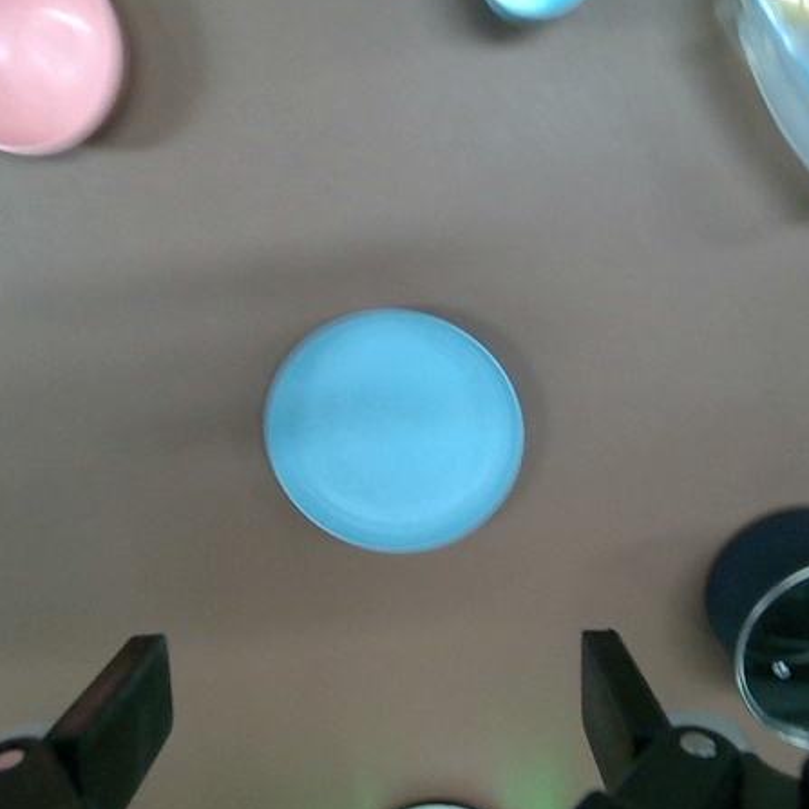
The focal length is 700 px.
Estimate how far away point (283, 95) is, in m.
0.500
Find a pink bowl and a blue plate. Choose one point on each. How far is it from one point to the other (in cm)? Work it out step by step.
Pink bowl: at (8, 31), depth ≈ 47.8 cm
Blue plate: at (393, 433), depth ≈ 57.1 cm
Gap in the image plane ≈ 38.5 cm
Depth gap = 57.1 - 47.8 = 9.3 cm
Straight-line distance = sqrt(gap in the image plane^2 + depth gap^2) = sqrt(38.5^2 + 9.3^2) = 39.6 cm
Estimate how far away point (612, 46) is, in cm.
48.2
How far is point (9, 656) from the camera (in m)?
0.650
